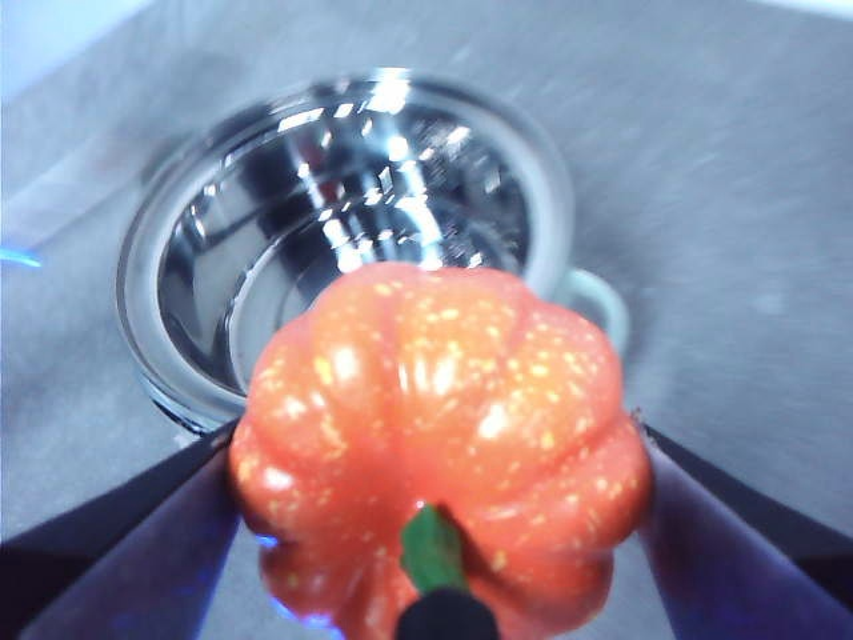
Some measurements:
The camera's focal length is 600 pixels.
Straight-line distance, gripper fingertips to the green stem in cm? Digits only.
5.5

